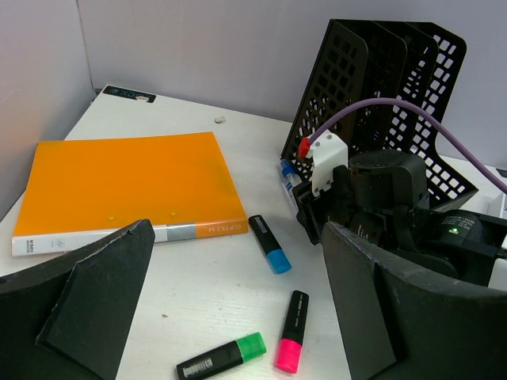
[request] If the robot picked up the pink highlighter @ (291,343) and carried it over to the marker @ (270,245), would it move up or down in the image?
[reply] Up
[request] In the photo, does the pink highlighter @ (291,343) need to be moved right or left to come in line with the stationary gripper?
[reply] Left
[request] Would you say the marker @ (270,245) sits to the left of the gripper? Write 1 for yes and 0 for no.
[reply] 0
